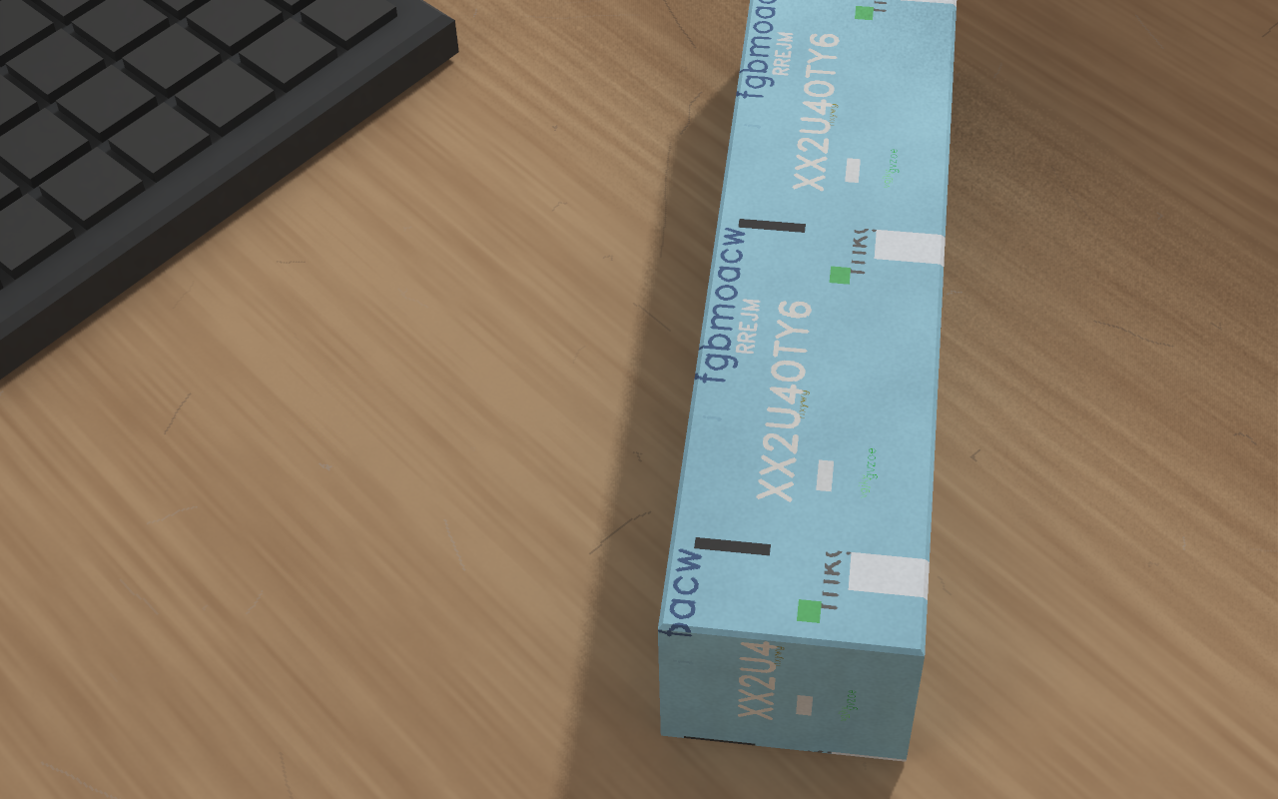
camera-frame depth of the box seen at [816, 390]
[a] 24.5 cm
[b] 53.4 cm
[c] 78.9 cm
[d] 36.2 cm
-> [d] 36.2 cm
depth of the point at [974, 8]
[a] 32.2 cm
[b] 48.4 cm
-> [b] 48.4 cm
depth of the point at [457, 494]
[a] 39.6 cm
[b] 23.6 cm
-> [a] 39.6 cm
